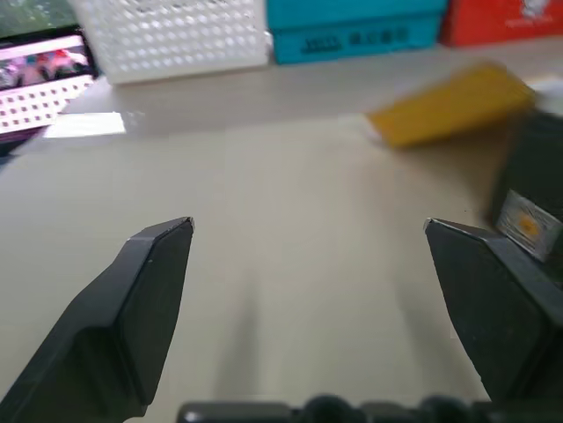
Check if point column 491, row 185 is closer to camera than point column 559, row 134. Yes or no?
no
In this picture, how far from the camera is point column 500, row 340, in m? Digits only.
0.069
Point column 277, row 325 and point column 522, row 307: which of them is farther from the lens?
point column 277, row 325
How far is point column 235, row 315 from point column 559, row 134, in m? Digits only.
0.147
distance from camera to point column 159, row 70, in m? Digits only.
0.411
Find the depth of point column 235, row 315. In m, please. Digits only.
0.144
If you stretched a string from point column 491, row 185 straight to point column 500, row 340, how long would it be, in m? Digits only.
0.147
